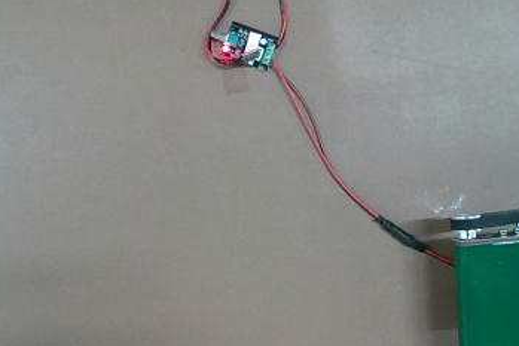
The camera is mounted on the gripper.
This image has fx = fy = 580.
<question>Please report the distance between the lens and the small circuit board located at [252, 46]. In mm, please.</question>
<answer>564</answer>
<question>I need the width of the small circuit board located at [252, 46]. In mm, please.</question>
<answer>36</answer>
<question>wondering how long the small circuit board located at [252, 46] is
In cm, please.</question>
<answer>5.2</answer>
